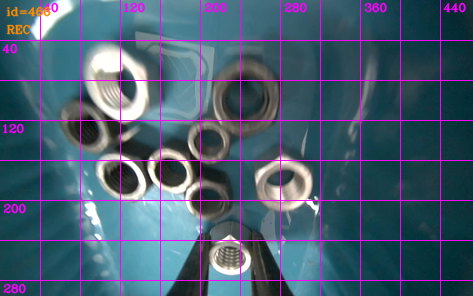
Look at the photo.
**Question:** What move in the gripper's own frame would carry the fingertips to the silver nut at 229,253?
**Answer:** left 0.2 centimetres, down 0.3 centimetres, back 0.4 centimetres

